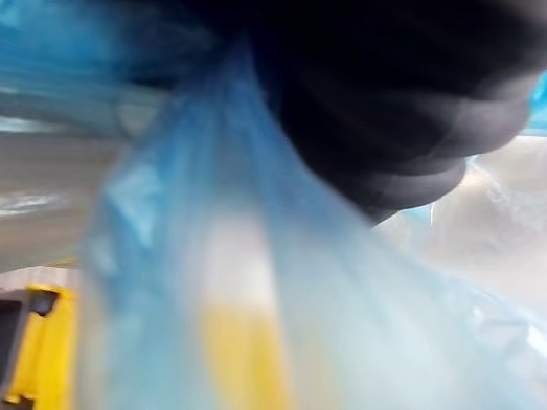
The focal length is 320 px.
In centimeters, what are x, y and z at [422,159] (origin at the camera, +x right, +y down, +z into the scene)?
(3.4, -1.0, 6.9)

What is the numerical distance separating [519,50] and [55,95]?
120mm

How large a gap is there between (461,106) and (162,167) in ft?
0.27

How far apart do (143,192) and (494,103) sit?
0.310ft

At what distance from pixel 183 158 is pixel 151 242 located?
0.03m

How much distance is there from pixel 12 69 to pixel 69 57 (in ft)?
0.05

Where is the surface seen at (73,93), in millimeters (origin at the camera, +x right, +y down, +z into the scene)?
(-61, -34, 102)

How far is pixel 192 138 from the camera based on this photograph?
9.6 centimetres

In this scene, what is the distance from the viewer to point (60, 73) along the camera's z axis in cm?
10.0

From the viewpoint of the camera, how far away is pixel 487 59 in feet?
0.17

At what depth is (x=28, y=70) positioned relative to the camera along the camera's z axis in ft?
0.32

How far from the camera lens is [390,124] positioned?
64 millimetres

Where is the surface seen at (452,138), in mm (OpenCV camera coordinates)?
(38, -14, 63)

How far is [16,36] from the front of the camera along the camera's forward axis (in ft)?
0.31

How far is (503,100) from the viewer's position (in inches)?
2.35

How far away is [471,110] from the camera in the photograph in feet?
0.20

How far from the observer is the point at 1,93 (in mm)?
97
